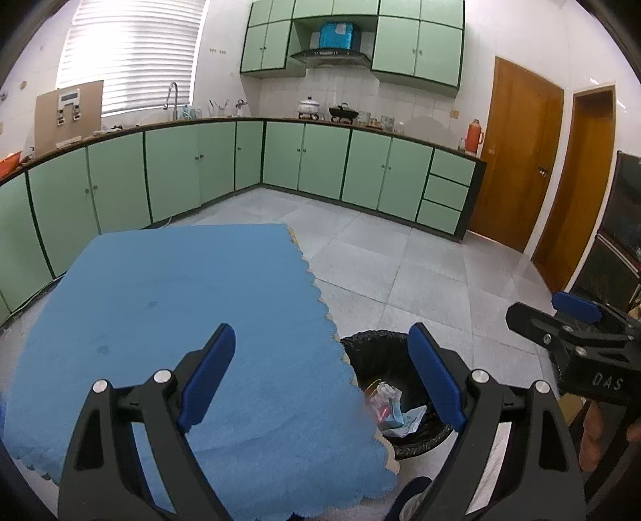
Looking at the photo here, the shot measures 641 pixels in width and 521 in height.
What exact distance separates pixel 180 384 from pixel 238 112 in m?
3.031

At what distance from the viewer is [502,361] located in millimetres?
890

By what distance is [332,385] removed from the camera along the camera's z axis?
257 mm

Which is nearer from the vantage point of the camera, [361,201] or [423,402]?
[423,402]

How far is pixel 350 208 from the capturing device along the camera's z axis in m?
2.285

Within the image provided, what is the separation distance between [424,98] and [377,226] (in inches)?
58.53

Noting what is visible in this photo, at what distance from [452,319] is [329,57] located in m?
2.459

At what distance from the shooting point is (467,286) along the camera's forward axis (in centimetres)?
141.0

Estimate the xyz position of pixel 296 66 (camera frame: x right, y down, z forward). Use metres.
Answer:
(-0.290, -2.148, 2.049)

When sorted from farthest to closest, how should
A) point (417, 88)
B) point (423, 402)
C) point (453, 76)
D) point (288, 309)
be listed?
1. point (417, 88)
2. point (453, 76)
3. point (423, 402)
4. point (288, 309)

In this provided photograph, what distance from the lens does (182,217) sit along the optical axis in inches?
68.36

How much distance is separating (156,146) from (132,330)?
1573 mm

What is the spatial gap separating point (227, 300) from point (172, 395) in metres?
0.303

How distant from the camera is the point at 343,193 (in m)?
2.244

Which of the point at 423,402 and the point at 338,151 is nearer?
the point at 423,402

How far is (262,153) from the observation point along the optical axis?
2370mm

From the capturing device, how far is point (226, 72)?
194.4cm

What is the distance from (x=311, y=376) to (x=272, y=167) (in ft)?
8.130

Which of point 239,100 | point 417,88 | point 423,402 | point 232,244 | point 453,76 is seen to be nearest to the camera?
point 232,244

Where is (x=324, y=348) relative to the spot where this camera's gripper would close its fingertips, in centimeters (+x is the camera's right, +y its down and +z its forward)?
(0.2, 7.4, 17.1)

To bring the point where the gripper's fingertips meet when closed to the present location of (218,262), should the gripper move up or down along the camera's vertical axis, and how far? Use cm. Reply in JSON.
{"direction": "up", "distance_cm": 3.6}

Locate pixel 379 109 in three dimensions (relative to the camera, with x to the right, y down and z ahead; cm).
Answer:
(59.0, -161.9, 218.5)

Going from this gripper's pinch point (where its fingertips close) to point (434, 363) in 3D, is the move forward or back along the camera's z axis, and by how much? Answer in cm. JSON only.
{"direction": "back", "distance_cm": 4.6}

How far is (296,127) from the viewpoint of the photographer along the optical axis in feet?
6.912

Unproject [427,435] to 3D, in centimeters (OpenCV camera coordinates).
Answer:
(23.1, 38.0, 41.1)

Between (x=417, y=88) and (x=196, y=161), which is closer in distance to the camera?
(x=196, y=161)

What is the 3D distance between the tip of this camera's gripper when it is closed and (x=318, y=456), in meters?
0.163
